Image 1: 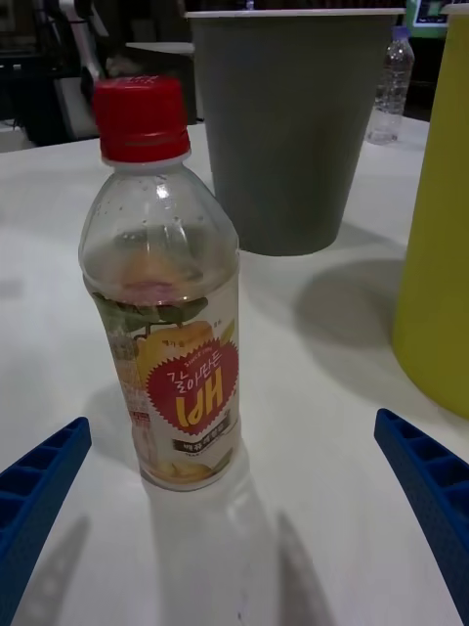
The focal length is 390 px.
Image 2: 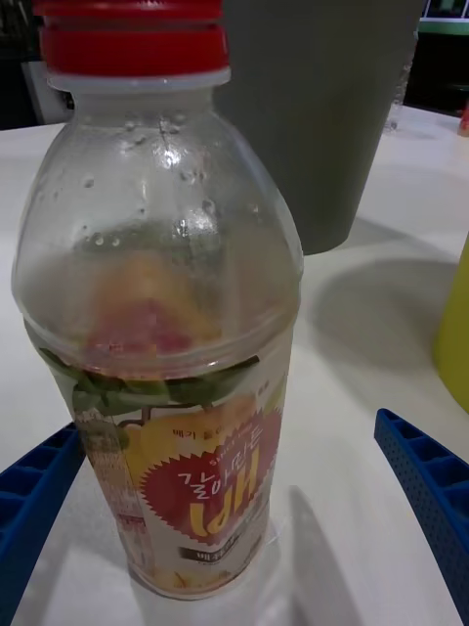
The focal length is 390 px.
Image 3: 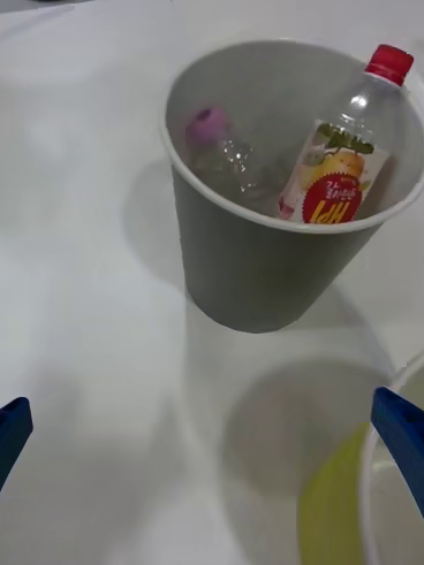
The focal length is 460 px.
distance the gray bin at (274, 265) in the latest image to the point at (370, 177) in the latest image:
4.3 inches.
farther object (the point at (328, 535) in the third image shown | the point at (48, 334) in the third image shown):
The point at (48, 334) in the third image shown.
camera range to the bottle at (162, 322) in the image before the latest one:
2.8 inches.
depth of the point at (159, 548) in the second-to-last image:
5.1 inches.
